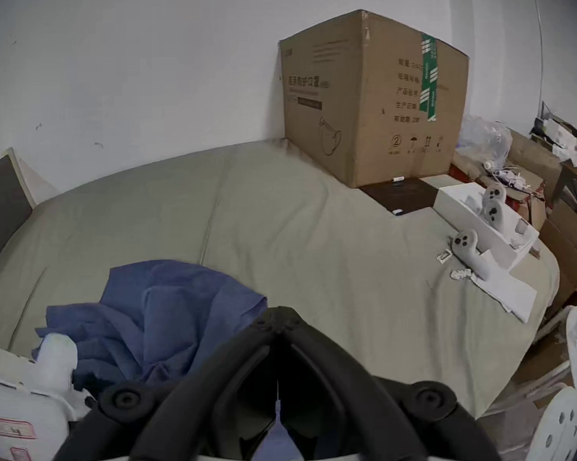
### does the point at 280,214 exceed 200 mm in distance from the camera
yes

### From where this photo was taken, how far away is the point at 432,203? Use millimetres. Use a full sentence.
The camera sees the point at 432,203 at a depth of 550 mm.

### depth from camera for the point at 366,335
Use millimetres. Use a full sentence.
From the viewpoint of this photo, the point at 366,335 is 279 mm away.

### How far does the camera sit from the point at 155,149? Use millimetres. Tell me briefly.
The point at 155,149 sits 857 mm from the camera.

### depth check: the point at 264,191 vs the point at 330,367, which is farther
Use a full sentence.
Seen from the camera, of the point at 264,191 and the point at 330,367 the further one is the point at 264,191.

### Let me check the distance from the point at 366,335 to the point at 264,191. Use millimetres. Use a full sentence.
distance from the point at 366,335 to the point at 264,191 is roughly 444 mm

### From where this photo was taken, how far away is the point at 418,208? Use millimetres. Use a full sentence.
From the lens, the point at 418,208 is about 529 mm away.

